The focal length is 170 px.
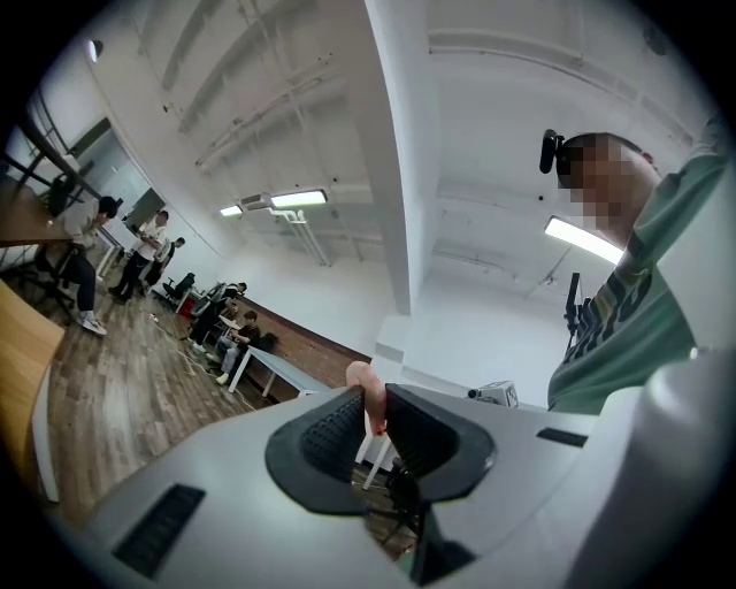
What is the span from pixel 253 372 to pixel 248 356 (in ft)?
3.139

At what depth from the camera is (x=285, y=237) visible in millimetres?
3837

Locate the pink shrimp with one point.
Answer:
(368, 397)

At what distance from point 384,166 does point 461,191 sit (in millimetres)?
1457

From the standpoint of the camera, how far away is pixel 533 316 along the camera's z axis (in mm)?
2057

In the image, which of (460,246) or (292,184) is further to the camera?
(292,184)

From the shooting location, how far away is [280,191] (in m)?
2.925

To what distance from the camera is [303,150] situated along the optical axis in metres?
2.060

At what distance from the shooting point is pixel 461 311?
7.819ft

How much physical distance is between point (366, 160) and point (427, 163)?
0.811m

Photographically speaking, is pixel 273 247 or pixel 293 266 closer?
pixel 293 266

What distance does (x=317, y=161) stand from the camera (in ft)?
7.074

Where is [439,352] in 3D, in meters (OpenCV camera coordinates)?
(0.925, 0.715, 2.185)

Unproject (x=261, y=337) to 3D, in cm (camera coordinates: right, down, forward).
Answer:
(-197.4, 69.6, 281.2)

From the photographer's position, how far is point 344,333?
2.738 m

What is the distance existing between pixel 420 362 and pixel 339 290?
73.27 inches

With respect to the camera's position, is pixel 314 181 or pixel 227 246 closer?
pixel 314 181

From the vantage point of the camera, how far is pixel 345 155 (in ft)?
6.428
